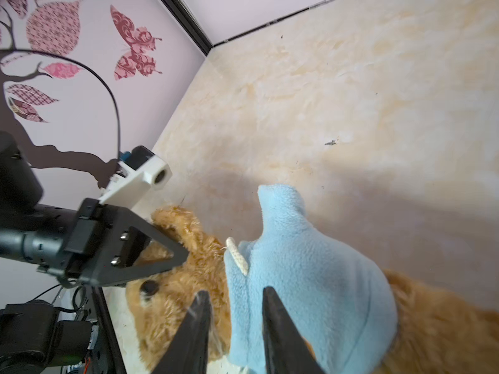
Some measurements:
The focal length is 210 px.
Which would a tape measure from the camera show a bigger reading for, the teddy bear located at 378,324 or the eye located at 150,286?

the eye

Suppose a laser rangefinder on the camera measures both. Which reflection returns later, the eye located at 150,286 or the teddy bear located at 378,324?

the eye

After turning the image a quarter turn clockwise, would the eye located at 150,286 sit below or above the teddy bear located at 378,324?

above

